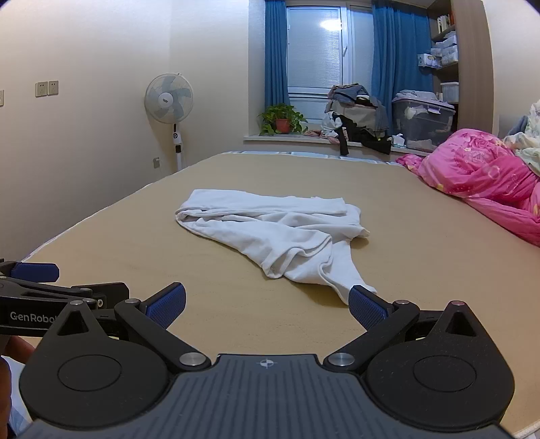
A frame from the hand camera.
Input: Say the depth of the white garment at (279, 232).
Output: Approx. 0.50m
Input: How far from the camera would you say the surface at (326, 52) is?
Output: Approx. 2.22m
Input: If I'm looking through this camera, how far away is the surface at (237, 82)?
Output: Approx. 1.90m
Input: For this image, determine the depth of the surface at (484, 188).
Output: Approx. 0.72m
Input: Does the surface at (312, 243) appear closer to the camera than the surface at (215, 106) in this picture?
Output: Yes
